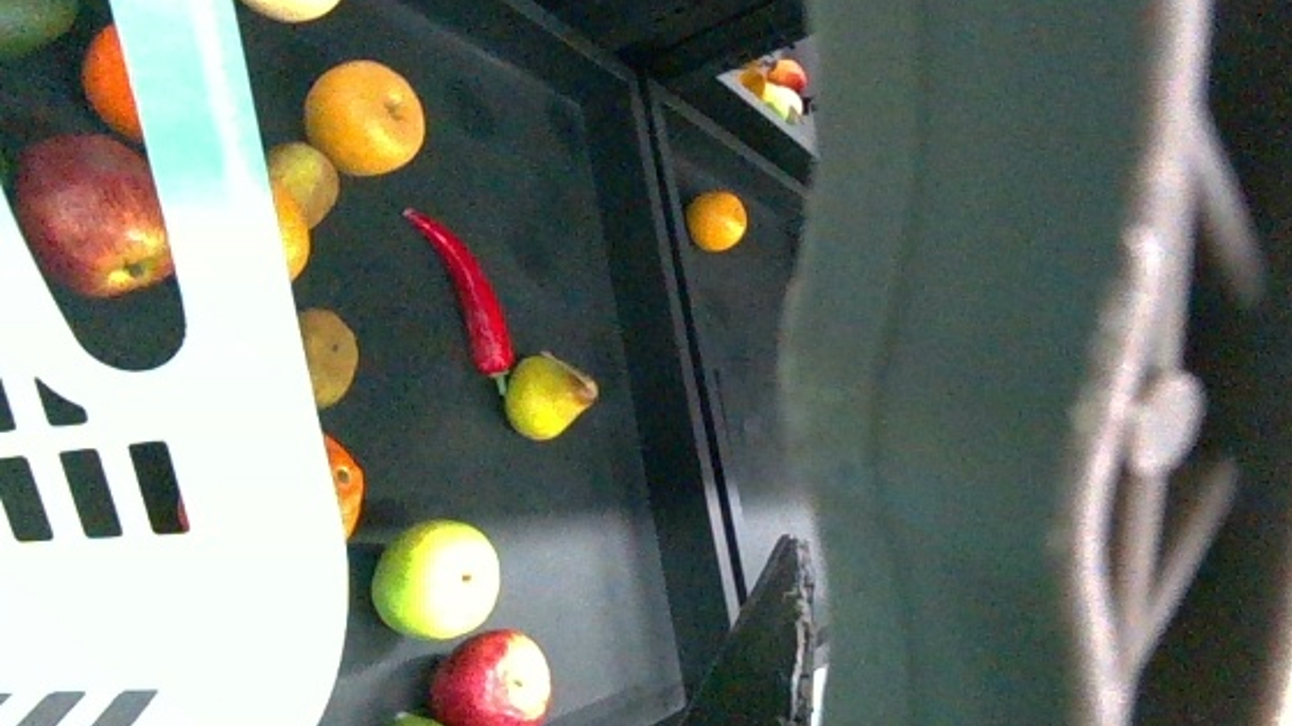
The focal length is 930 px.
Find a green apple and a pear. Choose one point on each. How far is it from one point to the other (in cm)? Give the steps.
Green apple: at (435, 581), depth ≈ 60.0 cm
Pear: at (551, 396), depth ≈ 76.3 cm
Difference across the image ≈ 12.4 cm
Depth difference = 76.3 − 60.0 = 16.3 cm
Total distance = √(difference across the image² + depth difference²) = √(12.4² + 16.3²) = 20.5 cm
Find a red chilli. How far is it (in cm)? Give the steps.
Location: (468, 294)
Edge pixels: (433, 217), (505, 372)
Size in the image = √((505 − 433)² + (372 − 217)²) = 171 px
True size ≈ 14.0 cm
Distance = focal length × true size ÷ size in the image = 930 × 14.0 ÷ 171 = 76.1 cm
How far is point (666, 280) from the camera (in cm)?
100.1
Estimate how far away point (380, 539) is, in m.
0.640
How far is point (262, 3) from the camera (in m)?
0.628
